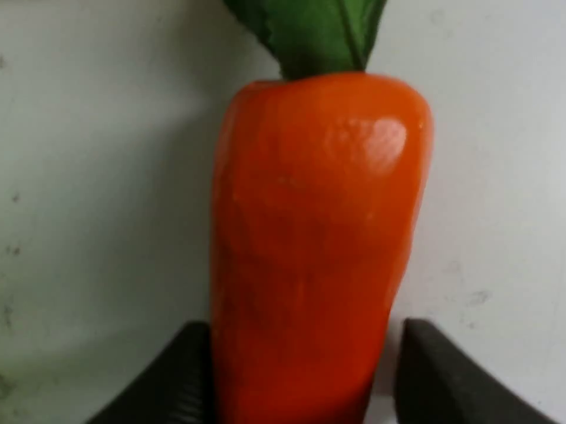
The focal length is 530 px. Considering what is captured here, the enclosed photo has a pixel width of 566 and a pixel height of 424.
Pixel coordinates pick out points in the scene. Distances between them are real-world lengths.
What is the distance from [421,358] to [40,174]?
87 millimetres

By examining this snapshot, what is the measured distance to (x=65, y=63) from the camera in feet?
0.38

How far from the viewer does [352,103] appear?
0.08 metres

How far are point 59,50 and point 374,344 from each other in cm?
8.9

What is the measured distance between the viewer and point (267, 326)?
93mm

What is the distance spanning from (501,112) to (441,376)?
5.9 cm

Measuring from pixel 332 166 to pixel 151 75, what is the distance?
0.05 metres

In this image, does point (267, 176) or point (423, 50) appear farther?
point (423, 50)

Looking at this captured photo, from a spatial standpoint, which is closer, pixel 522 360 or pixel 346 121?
pixel 346 121

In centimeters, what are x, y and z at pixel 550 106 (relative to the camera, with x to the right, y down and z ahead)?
(5.8, -2.3, 11.6)

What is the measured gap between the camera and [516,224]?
0.12 m

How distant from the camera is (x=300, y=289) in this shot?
9.0 cm

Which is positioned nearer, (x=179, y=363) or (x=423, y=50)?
(x=179, y=363)

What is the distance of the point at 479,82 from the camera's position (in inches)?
4.56

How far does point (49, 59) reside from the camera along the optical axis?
0.381 feet

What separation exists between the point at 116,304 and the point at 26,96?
0.159 feet

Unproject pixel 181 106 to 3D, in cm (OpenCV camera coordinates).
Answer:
(-2.2, -2.3, 11.6)

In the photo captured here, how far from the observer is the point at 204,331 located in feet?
0.36

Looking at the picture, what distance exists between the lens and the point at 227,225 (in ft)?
0.29

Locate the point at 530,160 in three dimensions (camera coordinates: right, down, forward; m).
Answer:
(0.053, -0.011, 0.115)
